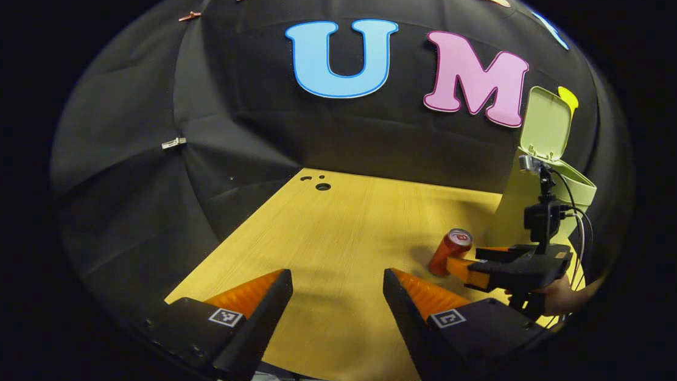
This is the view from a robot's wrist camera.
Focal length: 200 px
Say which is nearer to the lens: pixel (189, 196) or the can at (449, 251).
The can at (449, 251) is closer.
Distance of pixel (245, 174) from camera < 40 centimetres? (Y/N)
N.
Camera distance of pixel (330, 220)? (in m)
Looks like 0.525 metres.
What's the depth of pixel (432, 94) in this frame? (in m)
Approximately 0.448 metres.
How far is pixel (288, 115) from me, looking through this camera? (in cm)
Depth: 59.9 centimetres.
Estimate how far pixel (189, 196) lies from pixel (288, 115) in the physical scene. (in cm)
It's about 52.3 centimetres.
